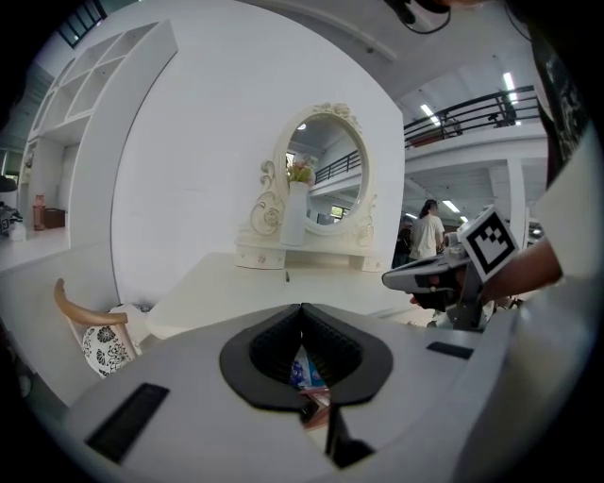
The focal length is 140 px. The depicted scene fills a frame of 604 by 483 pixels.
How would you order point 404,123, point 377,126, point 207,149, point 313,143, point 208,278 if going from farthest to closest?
point 404,123, point 377,126, point 313,143, point 207,149, point 208,278

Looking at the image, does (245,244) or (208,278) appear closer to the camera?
(208,278)

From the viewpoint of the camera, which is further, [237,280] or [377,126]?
[377,126]

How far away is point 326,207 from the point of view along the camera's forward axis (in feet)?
2.291

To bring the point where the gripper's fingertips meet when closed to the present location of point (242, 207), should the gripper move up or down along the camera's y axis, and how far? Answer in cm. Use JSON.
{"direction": "up", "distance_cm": 18.5}

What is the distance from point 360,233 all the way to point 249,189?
0.604 m

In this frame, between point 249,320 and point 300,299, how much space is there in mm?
267

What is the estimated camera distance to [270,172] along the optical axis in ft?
1.796

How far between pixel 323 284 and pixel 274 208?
35.0cm

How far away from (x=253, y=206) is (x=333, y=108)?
645 millimetres

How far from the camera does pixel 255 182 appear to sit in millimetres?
562

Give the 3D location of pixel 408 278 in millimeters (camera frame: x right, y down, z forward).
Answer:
(148, 56, 166)

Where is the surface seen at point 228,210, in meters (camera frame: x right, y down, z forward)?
(-0.299, -0.115, 0.548)

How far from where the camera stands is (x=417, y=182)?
3079mm

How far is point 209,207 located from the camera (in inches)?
20.49

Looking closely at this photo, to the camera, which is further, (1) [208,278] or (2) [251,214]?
(2) [251,214]

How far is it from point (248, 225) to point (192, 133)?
49.4 centimetres

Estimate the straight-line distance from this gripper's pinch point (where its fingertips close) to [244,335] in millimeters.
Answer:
60

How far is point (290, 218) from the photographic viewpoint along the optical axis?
0.518 meters

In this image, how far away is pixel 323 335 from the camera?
7.7 cm

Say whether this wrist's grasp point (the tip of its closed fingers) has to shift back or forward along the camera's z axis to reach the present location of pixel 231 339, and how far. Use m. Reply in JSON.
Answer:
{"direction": "back", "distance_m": 0.050}

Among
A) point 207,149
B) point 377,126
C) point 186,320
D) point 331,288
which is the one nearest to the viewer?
point 186,320

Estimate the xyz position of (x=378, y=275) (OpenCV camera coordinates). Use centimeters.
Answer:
(36.7, 17.7, 61.0)

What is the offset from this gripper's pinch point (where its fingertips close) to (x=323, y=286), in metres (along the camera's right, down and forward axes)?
(0.061, 0.096, 0.316)

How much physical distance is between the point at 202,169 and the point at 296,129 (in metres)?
0.447

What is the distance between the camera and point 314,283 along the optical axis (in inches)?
17.38

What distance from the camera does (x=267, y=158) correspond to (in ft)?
1.830
